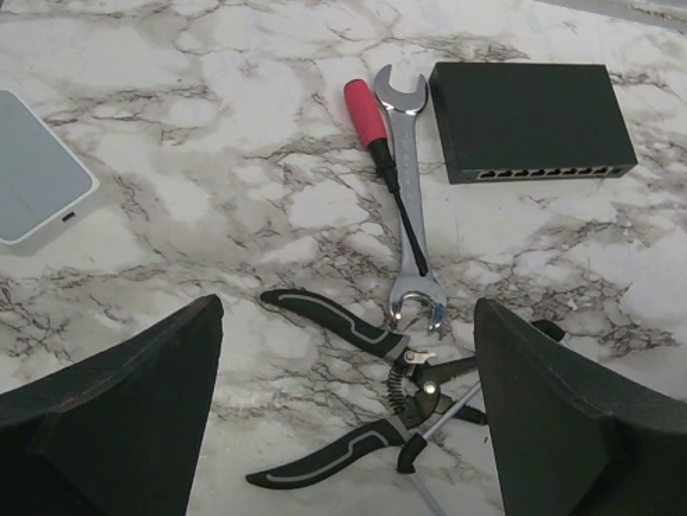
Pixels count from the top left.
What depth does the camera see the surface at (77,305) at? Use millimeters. Somewhere near 359 millimeters.
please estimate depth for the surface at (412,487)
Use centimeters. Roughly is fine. I'd say 35 centimeters.
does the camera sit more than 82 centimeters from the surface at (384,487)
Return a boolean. False
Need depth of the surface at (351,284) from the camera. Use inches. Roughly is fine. 15 inches or so.
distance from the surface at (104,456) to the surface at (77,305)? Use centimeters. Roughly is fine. roughly 30 centimeters
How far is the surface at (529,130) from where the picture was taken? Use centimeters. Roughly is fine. It's about 43 centimeters away.
